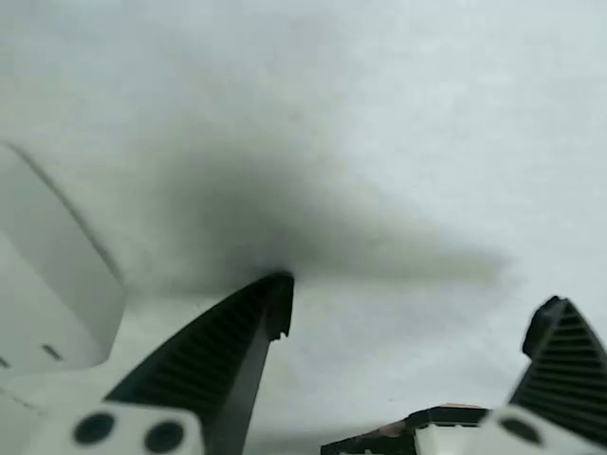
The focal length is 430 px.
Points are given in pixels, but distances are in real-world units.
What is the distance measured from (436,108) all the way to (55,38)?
57 mm

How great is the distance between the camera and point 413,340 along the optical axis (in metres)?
0.147

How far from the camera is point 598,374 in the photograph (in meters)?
0.082

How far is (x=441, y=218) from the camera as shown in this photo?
95 mm

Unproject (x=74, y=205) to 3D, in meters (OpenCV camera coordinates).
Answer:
(-0.043, -0.003, 0.084)

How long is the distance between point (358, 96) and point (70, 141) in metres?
0.048

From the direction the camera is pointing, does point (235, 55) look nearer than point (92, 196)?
Yes

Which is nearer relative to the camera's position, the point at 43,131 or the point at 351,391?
the point at 43,131

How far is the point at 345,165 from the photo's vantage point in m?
0.080

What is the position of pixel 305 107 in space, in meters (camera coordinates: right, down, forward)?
(0.001, -0.018, 0.069)

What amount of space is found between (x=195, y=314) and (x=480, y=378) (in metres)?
0.128

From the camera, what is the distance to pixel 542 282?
0.121 m

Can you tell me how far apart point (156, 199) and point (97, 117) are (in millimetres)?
20

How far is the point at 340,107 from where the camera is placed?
0.070 metres

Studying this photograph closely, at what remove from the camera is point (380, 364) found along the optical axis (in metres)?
0.161

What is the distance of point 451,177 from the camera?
8.5 centimetres

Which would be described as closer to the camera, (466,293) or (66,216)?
(66,216)

